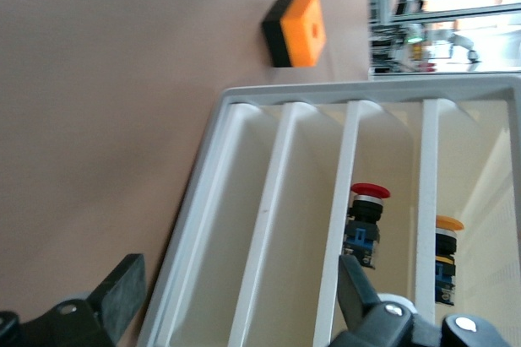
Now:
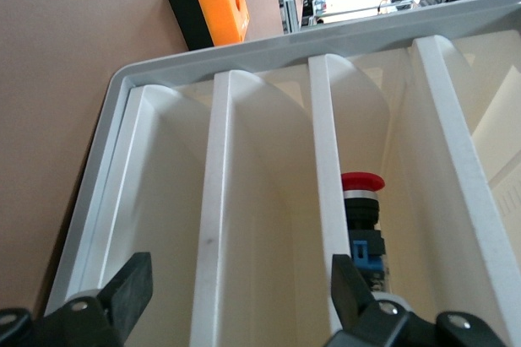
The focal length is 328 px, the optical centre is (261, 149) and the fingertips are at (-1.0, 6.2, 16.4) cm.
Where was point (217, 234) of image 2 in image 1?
[270, 208]
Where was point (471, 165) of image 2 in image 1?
[430, 196]
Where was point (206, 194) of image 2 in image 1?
[267, 183]
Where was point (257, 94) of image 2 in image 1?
[313, 118]
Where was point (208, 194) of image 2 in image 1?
[268, 183]
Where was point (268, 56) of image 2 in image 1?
[322, 96]
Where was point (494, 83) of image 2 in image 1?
[494, 134]
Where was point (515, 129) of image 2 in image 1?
[500, 172]
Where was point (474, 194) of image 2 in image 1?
[425, 214]
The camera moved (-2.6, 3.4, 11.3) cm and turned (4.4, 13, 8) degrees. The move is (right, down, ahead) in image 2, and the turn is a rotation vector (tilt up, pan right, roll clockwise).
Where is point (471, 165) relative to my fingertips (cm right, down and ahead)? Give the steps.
Same point in image 1: (430, 196)
Lens distortion: small
Without the rotation = (430, 196) rotated by (-4.4, -13, -8) degrees = (352, 200)
Shift in x = 352 - 471 = -119 px
Pixels from centre = 352 - 261 = 91 px
Depth = (focal length * move right - pixels from centre * move ahead) / shift = (328 * (-2.6) - 91 * 11.3) / (-119) = (-852.8 - 1028.3) / (-119) = -1881.1 / (-119) = 15.8 cm
Right of the camera = (x - centre x) * depth / focal length = (471 - 261) * 15.8 / 328 = 10.1 cm
Down from the camera = (y - centre y) * depth / focal length = (165 - 149) * 15.8 / 328 = 0.8 cm
From the fingertips = (right, down, depth) - fingertips = (10.1, 0.8, 15.8) - (-1.0, 6.2, 16.4) = (11.1, -5.4, -0.6) cm
Would closing now pinch that exact spot? no
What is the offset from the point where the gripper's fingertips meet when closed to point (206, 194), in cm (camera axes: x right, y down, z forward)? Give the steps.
Same point in image 1: (267, 183)
Lens distortion: small
Without the rotation = (267, 183) rotated by (-4.4, -13, -8) degrees = (198, 214)
Shift in y = 214 - 194 = 20 px
Pixels from centre = 214 - 149 = 65 px
Depth = (focal length * move down - pixels from centre * move ahead) / shift = (328 * 3.4 - 65 * 11.3) / 20 = (1115.2 - 734.5) / 20 = 380.7 / 20 = 19.0 cm
Right of the camera = (x - centre x) * depth / focal length = (206 - 261) * 19.0 / 328 = -3.2 cm
Down from the camera = (y - centre y) * depth / focal length = (194 - 149) * 19.0 / 328 = 2.6 cm
From the fingertips = (right, down, depth) - fingertips = (-3.2, 2.6, 19.0) - (-1.0, 6.2, 16.4) = (-2.2, -3.6, 2.6) cm
Would closing now pinch that exact spot? no
